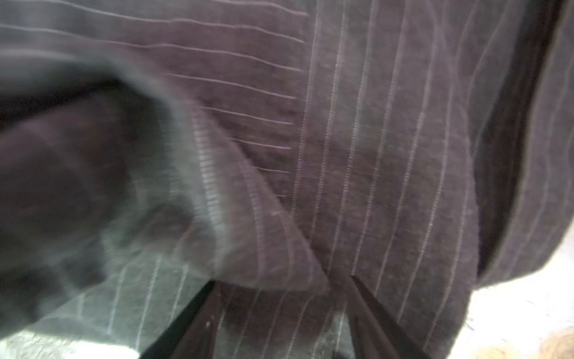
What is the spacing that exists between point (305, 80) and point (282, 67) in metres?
0.011

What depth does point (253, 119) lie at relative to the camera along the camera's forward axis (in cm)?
9.0

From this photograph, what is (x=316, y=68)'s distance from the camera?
3.59 inches

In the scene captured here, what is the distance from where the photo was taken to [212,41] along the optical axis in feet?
0.282

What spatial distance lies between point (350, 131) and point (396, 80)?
0.029 m

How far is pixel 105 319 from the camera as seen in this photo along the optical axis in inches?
3.59

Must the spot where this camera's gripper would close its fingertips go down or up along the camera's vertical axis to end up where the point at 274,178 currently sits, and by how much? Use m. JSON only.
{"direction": "up", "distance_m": 0.049}

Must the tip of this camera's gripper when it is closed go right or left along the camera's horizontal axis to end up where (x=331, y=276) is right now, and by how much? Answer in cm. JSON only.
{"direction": "right", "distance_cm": 2.4}

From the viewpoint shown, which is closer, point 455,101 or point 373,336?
point 373,336

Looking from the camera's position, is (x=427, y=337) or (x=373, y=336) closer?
(x=373, y=336)

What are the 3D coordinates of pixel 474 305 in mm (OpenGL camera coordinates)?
(101, -65, -107)

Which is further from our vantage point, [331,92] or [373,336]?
[331,92]

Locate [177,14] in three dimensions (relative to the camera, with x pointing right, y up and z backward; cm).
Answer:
(-4.5, 6.2, -8.4)

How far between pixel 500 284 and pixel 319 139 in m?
0.119

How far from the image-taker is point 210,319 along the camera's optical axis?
8.1 cm

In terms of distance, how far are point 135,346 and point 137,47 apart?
0.409 feet

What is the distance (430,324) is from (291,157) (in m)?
0.099

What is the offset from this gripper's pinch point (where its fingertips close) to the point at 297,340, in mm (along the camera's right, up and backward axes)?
(7, -24, -2)

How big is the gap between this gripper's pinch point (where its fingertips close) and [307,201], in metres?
0.041

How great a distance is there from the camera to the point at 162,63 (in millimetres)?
83

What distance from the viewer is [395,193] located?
0.311 feet

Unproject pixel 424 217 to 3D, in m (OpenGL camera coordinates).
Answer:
(0.066, -0.019, -0.094)

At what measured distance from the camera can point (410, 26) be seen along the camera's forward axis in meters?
0.090

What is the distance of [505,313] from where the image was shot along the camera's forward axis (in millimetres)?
106

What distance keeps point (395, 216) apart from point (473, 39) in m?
0.085
